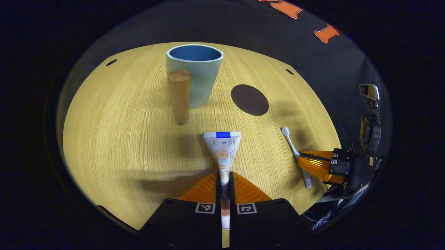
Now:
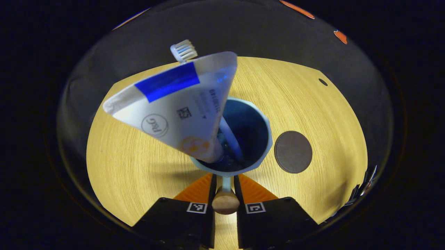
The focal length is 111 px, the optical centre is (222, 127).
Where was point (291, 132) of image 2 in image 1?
[248, 85]
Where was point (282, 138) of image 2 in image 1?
[239, 87]
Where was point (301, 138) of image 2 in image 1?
[257, 91]
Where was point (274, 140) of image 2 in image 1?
[232, 87]
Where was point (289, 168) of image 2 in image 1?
[245, 108]
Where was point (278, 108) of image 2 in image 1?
[239, 71]
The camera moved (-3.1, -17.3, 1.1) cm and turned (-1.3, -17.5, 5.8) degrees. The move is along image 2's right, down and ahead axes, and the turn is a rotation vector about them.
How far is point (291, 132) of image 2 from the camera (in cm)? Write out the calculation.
Match in image 1: (248, 85)
Lens distortion: too large to triangulate
Depth: about 25.1 cm
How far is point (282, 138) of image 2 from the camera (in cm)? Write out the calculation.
Match in image 1: (239, 87)
Lens distortion: too large to triangulate
Depth: about 24.1 cm
